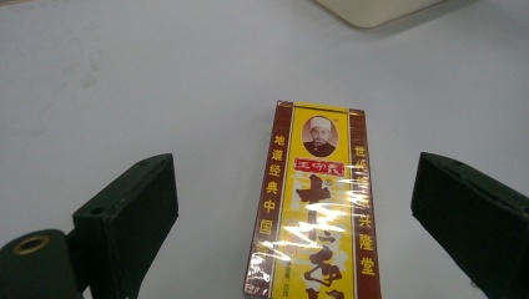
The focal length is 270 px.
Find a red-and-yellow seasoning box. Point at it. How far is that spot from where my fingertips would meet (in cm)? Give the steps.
Where the fingertips would meet: at (288, 167), depth ~ 11.4 cm
Red-and-yellow seasoning box: at (313, 261), depth ~ 12.1 cm
Forward = object depth - fingertip depth = 12.1 - 11.4 = 0.7 cm
Right of the fingertips ~ 1.2 cm
Down from the fingertips ~ 4.2 cm
Distance = sqrt(forward**2 + right**2 + down**2) = sqrt(0.7**2 + 1.2**2 + 4.2**2) = 4.4 cm
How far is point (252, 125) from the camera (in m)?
0.20
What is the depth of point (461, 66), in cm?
24.8
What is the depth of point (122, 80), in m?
0.23
